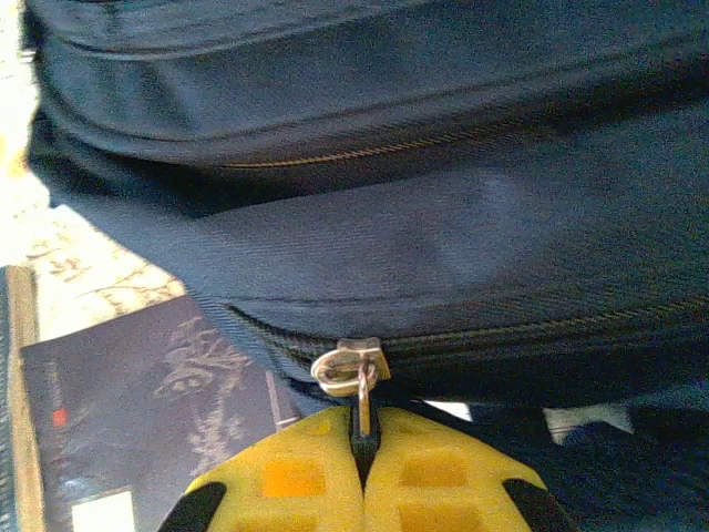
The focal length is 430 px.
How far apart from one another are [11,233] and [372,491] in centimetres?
33.3

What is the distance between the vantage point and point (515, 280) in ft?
0.257

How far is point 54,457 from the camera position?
20.3 centimetres

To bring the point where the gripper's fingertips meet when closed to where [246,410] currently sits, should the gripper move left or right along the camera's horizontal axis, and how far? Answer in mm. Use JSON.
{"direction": "left", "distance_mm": 49}

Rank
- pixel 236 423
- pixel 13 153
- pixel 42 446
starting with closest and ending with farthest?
pixel 236 423, pixel 42 446, pixel 13 153

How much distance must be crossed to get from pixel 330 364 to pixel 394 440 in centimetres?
2.0

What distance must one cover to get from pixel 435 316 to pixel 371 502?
3.6 centimetres

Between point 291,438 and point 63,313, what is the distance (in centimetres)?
23.9

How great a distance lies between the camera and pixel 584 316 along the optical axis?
0.254ft

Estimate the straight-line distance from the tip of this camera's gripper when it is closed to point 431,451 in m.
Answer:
0.025

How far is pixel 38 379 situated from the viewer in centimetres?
20.9

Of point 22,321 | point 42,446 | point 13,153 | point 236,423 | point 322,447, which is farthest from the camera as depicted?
point 13,153

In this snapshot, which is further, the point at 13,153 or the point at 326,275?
the point at 13,153

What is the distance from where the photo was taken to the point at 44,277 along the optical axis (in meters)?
0.266

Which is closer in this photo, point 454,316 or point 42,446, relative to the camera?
point 454,316

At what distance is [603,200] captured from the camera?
0.076 m

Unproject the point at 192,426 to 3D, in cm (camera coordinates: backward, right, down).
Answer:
(-19.0, -7.3, 7.1)

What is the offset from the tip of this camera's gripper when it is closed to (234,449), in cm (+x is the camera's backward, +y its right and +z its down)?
(-8.8, -5.3, 4.2)

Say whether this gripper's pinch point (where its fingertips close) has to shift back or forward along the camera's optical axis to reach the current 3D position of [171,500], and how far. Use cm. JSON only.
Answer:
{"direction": "forward", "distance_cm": 9.0}

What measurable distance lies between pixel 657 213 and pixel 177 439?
0.195 m

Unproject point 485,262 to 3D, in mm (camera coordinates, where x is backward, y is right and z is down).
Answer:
(-80, 24, -1)

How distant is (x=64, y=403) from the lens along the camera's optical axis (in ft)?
0.677

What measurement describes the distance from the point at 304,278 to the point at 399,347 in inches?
0.94

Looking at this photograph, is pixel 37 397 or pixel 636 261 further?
pixel 37 397

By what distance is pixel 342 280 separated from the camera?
85mm

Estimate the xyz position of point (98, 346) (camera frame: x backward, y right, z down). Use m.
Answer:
(-0.210, -0.127, 0.039)

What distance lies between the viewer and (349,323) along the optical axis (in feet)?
0.285
